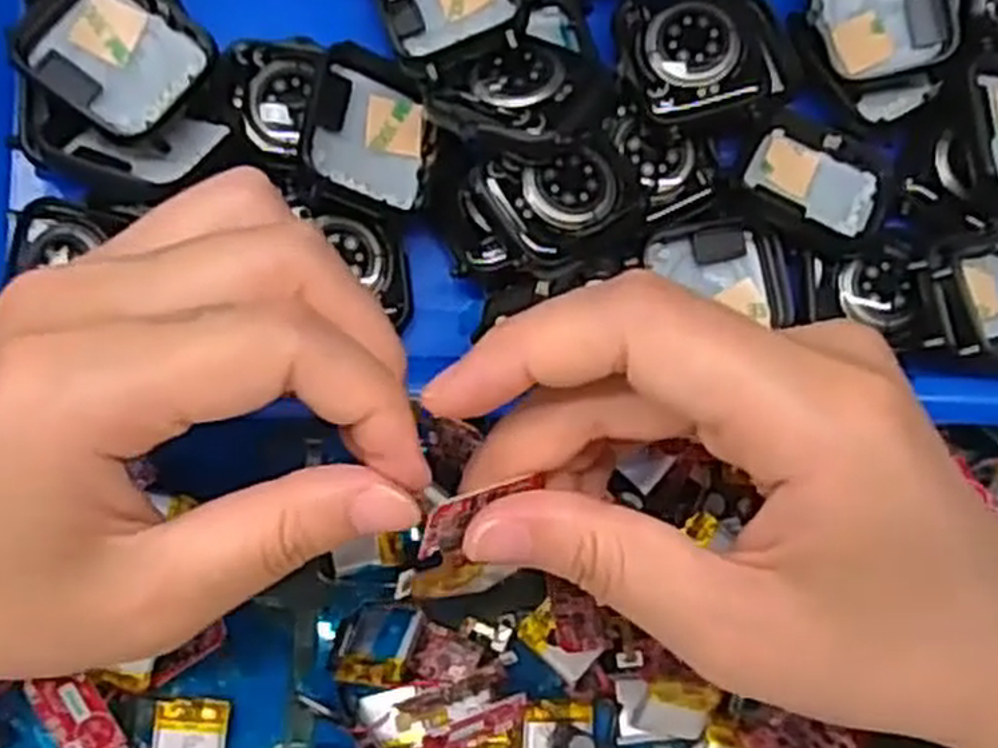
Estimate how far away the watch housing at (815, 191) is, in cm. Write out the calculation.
Edges: (750, 152), (883, 220)
Physical size ≈ 4.2 cm
Size in pixels = √((883 − 750)² + (220 − 152)²) = 149 px
Focal length ≈ 1010 px
Depth = focal length × physical size / size in pixels = 1010 × 4.2 / 149 = 28.5 cm
